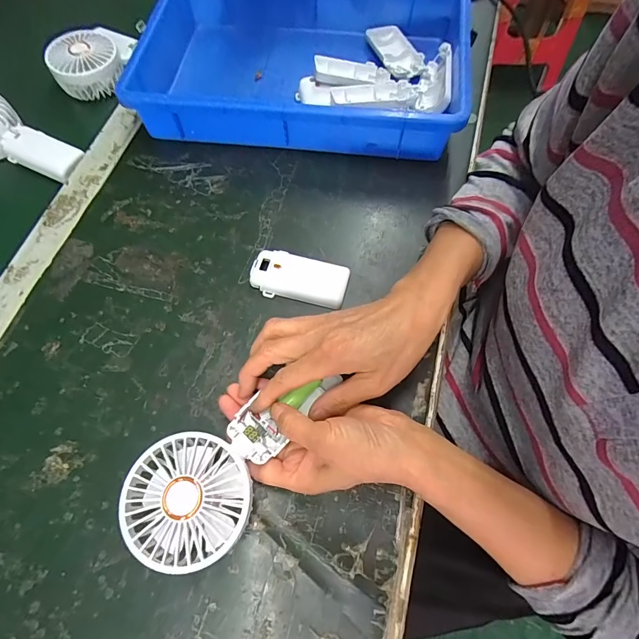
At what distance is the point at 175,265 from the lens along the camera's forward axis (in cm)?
38.5

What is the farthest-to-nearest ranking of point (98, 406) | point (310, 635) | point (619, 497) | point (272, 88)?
point (272, 88) > point (98, 406) > point (310, 635) > point (619, 497)

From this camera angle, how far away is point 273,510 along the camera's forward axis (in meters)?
0.28

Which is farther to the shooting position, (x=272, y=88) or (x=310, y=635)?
(x=272, y=88)

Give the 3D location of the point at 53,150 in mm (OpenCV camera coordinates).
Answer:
(-319, -200, 455)

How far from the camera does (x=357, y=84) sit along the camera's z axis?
45.9cm

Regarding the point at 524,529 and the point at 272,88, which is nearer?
the point at 524,529

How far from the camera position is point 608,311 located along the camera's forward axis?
208mm

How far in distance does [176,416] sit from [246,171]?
28.7 cm

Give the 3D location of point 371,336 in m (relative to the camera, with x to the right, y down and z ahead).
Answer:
(0.035, 0.013, 0.262)

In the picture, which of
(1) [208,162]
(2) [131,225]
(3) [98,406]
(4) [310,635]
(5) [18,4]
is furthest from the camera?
(5) [18,4]

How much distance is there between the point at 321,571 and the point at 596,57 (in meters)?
0.36

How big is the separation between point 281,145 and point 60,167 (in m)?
0.26

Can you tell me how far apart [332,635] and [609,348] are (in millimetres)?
255

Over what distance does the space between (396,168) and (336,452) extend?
0.33 metres

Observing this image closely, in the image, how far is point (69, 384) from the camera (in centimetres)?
32.7

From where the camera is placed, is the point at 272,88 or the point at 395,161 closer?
the point at 395,161

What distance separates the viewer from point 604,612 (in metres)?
0.24

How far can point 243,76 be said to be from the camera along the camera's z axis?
515 mm

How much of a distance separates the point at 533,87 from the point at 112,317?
1901 millimetres

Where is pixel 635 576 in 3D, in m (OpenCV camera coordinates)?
(0.209, 0.171, 0.248)

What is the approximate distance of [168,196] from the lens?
0.42m

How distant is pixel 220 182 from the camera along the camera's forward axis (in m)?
0.43
